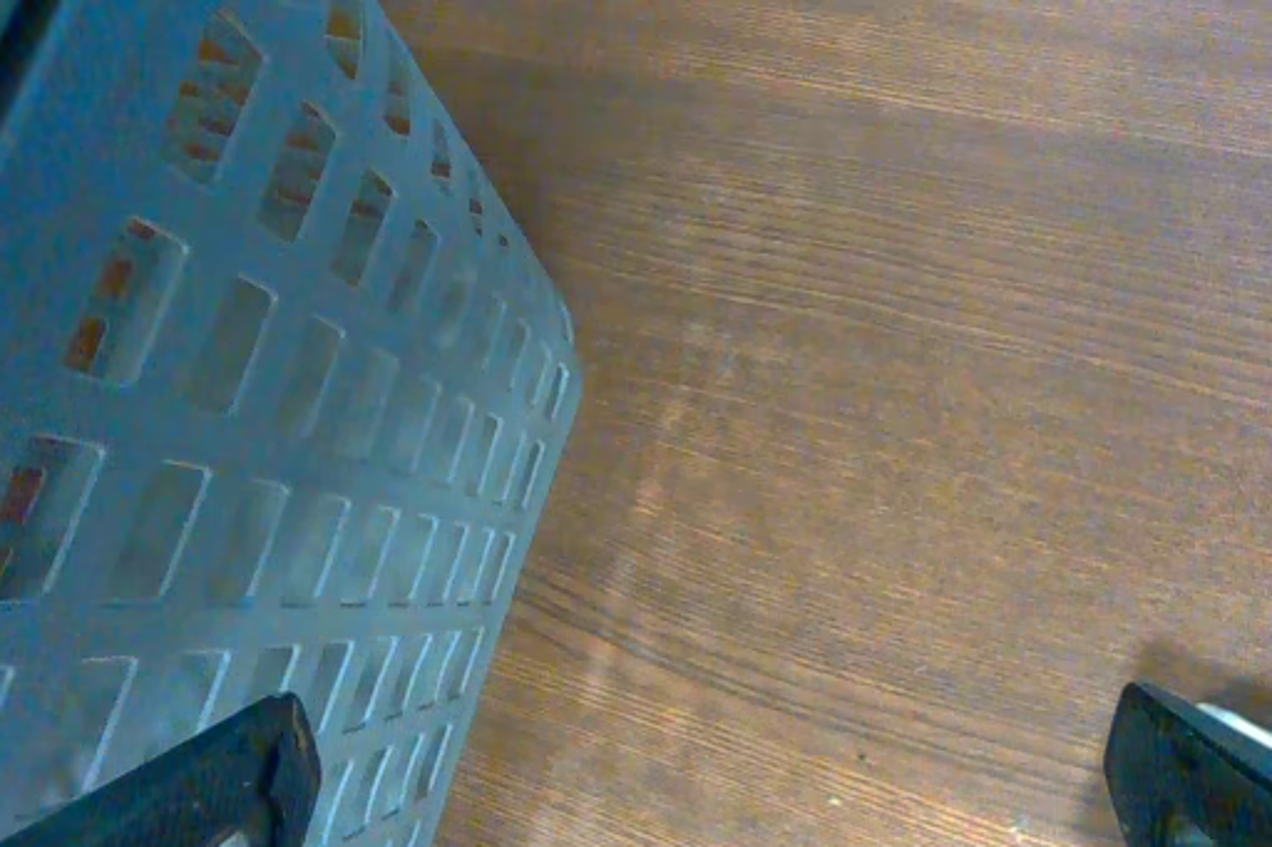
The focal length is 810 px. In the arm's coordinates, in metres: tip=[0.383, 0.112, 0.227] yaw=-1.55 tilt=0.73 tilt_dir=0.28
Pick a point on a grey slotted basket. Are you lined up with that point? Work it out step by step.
Grey slotted basket: at (249, 388)
Going straight down, the gripper lands at: (848, 677)
Offset right in the image ~ -0.102 m
Offset up in the image ~ 0.058 m
Image right, in the arm's axes = (cos(yaw), sin(yaw)) = (cos(-1.55), sin(-1.55)) = (0.021, -1.000)
Image up, in the arm's axes = (-sin(yaw), cos(yaw)) = (1.000, 0.021)
Move = offset right * image right + offset up * image up = -0.102 * (0.021, -1.000) + 0.058 * (1.000, 0.021) = (0.056, 0.103) m
Goal = tip + move = (0.383, 0.112) + (0.056, 0.103) = (0.439, 0.215) m
Distance to move = sqrt(0.056**2 + 0.103**2) = 0.117 m
Lined up (within 0.02 m)? 0.117 >= 0.02, so no
